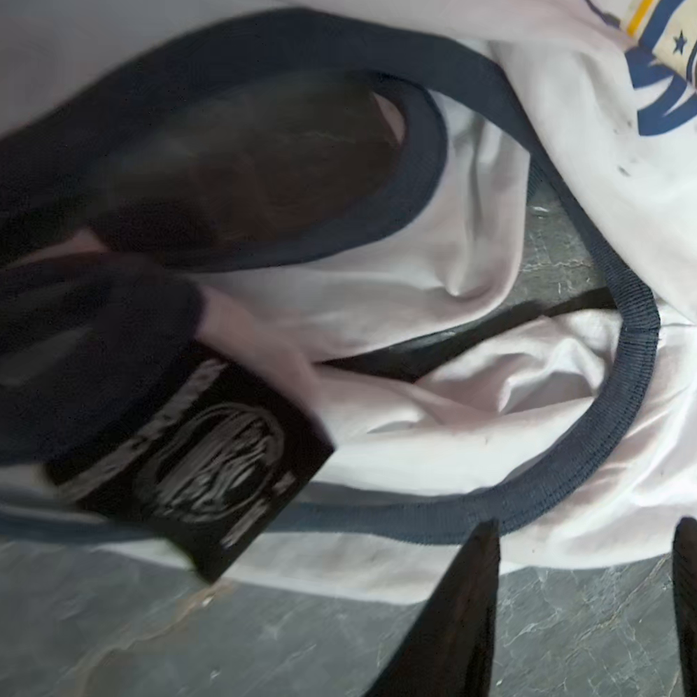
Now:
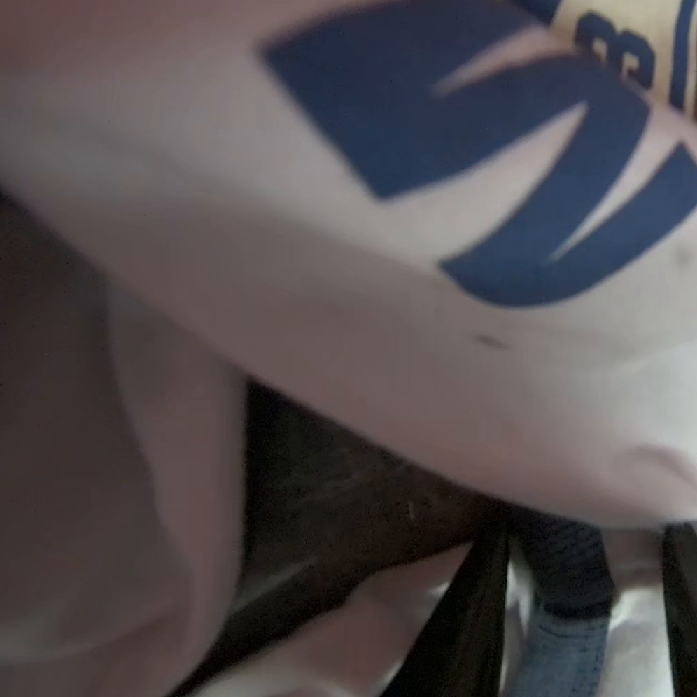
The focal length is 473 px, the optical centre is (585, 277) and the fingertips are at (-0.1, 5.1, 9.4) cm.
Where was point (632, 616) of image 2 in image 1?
[668, 343]
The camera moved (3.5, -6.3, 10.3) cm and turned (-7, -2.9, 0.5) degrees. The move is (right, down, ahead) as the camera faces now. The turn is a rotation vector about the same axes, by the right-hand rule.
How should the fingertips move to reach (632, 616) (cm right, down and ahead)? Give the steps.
Same point in image 1: (668, 343)
Lens distortion: small
Without the rotation = (668, 343) rotated by (7, 2.9, -0.5) degrees = (692, 284)
Parallax in y = 284 - 616 = -332 px
Pixels from centre = 284 - 277 = 7 px
Depth = (focal length · move down - pixels from centre · move ahead) / parallax = (473 · (-6.3) - 7 · 10.3) / (-332) = (-2979.9 - 72.1) / (-332) = -3052 / (-332) = 9.2 cm
Right of the camera ≈ 0.9 cm
Down from the camera ≈ 6.2 cm
From the fingertips = (right, down, depth) - fingertips = (0.9, 6.2, 9.2) - (-0.1, 5.1, 9.4) = (1.0, 1.1, -0.2) cm
Between the fingers? yes
